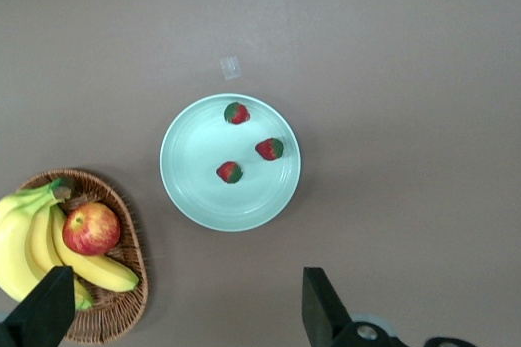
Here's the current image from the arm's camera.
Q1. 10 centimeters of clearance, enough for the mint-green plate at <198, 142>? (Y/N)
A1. N

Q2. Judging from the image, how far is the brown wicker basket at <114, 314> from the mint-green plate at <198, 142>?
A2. Around 30.2 centimeters.

